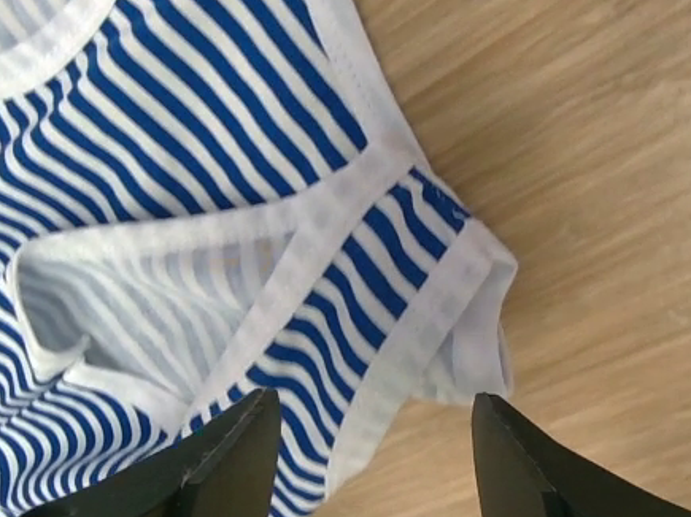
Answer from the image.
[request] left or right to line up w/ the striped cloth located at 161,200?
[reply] left
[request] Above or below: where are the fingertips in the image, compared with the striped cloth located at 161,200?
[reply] below
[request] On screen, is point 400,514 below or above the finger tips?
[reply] below
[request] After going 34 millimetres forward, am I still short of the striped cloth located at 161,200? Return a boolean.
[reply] true
